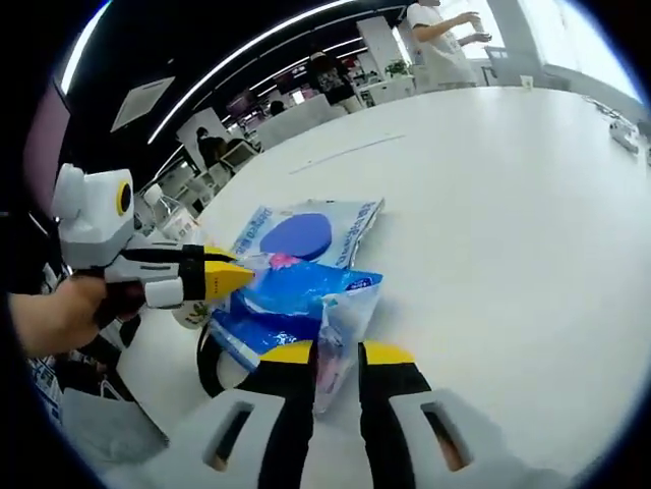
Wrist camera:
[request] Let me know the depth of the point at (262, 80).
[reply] The camera is 382.6 centimeters from the point at (262, 80).
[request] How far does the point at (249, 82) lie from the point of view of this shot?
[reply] 377.4 centimeters.
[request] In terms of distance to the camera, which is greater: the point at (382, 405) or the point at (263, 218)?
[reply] The point at (263, 218) lies farther out.
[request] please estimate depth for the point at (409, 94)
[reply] It's 232.4 centimeters away.
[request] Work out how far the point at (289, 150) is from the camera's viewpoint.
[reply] Roughly 75.4 centimeters from the viewpoint.
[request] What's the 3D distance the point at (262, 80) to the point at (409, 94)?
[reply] Roughly 370.7 centimeters in a straight line.
